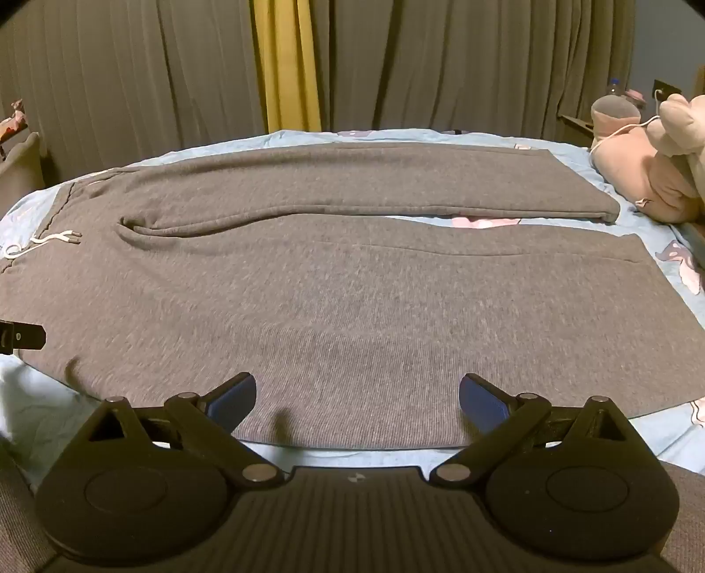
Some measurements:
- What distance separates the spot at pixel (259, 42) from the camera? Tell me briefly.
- Around 927 mm.
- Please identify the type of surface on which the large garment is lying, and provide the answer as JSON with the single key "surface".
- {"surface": "bed"}
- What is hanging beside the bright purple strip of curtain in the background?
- The bright strip of curtain is yellow rather than purple, and greyish-brown curtains hang on either side of it.
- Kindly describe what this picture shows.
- A pair of greyish-brown trousers with a white drawstring is spread out on light blue patterned bedding, with a dark two-fingered gripper in the foreground, curtains behind, and plush toys to the right.
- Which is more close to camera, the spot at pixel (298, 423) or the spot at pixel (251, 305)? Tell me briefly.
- The spot at pixel (298, 423), I think.
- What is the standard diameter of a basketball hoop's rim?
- The rim of a standard basketball hoop has an inner diameter of 18 inches, or about 46 centimetres.
